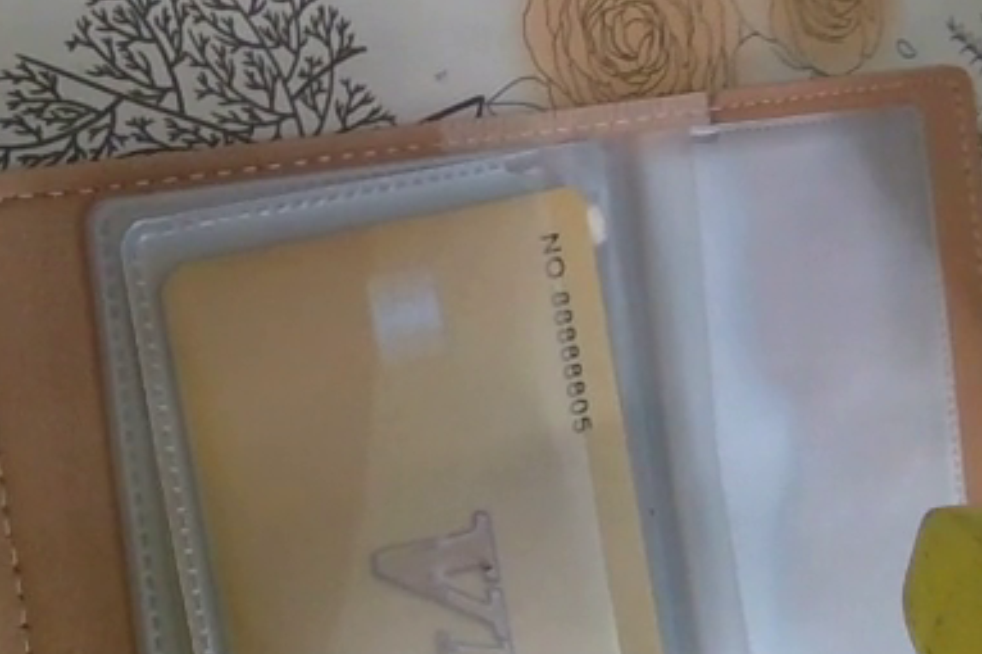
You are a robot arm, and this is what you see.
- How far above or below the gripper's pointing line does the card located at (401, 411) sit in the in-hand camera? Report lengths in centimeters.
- up: 0.2cm
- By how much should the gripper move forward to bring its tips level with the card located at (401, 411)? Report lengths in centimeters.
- 2.1cm
